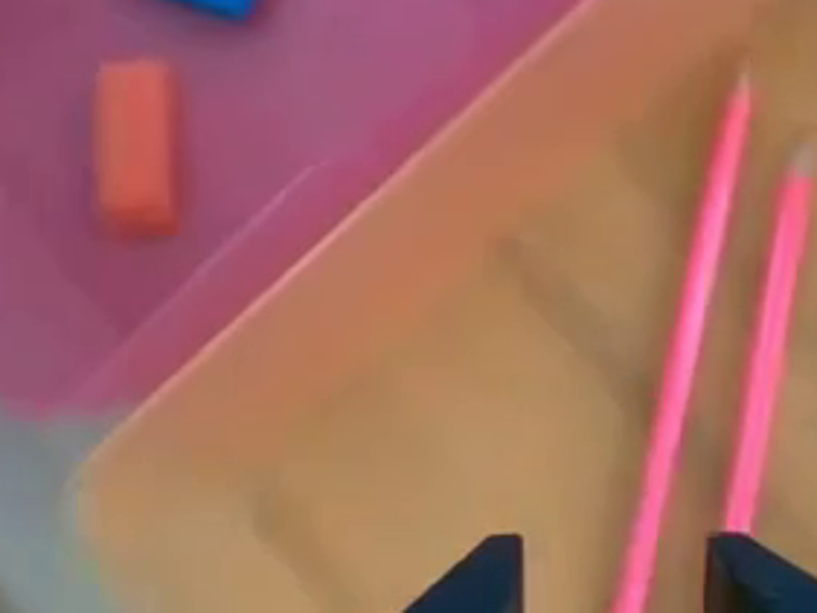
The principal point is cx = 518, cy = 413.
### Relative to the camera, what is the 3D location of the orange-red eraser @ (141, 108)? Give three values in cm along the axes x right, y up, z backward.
[-11.9, 9.2, -28.3]

